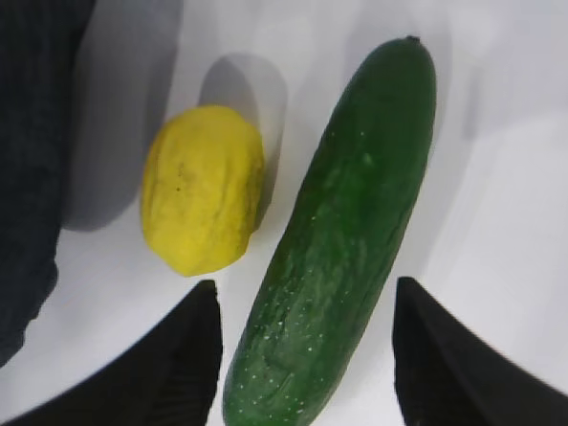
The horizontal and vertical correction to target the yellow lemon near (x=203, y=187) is 1.6 inches to the left and 0.0 inches up.
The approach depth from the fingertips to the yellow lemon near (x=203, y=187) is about 3.5 inches.
